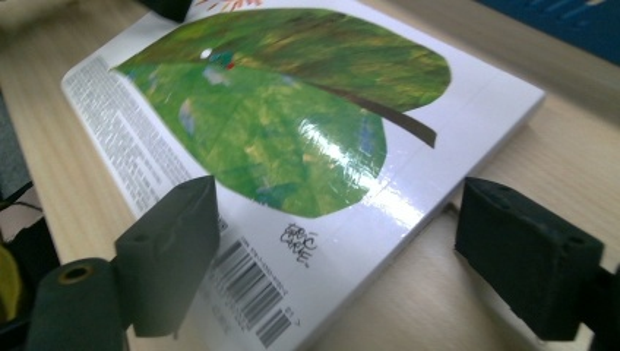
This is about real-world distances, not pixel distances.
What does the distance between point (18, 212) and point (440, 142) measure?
275 mm

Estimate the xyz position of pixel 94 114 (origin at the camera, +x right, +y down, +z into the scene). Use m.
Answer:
(-0.107, -0.030, 0.157)

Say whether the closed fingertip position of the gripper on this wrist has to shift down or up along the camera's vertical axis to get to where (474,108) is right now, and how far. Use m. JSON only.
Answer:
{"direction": "up", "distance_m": 0.027}

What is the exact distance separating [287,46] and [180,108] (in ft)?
0.163

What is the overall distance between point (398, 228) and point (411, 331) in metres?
0.035

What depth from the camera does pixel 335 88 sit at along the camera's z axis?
108mm

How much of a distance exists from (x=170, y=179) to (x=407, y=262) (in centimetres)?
8.4

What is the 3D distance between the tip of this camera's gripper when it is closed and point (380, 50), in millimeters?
54

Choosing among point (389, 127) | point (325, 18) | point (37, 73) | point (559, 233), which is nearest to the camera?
point (559, 233)

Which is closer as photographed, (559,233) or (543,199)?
(559,233)

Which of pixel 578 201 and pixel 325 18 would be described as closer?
pixel 578 201

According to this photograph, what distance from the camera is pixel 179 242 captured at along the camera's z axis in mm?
66

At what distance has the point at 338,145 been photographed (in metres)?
0.098

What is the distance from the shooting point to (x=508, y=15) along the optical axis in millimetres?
137

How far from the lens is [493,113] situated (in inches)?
3.71

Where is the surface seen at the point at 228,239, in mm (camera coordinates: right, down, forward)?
(-23, 18, 92)

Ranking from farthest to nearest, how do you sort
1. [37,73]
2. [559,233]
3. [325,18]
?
[37,73], [325,18], [559,233]

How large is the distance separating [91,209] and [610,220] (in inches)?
7.56

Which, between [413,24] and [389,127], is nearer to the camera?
[389,127]

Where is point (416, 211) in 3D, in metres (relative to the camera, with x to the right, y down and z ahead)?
(0.029, 0.010, 0.086)

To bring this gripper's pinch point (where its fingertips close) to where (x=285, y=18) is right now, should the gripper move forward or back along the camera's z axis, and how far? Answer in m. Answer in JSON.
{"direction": "forward", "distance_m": 0.032}

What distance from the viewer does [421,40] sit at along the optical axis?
11.3 centimetres

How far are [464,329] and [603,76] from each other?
0.348 ft

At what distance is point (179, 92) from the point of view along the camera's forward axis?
12.9cm

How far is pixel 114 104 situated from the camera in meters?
0.146

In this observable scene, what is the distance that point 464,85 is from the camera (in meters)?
0.100

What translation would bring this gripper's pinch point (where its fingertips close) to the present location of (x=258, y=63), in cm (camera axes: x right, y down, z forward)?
(-2.9, -5.1, 1.5)
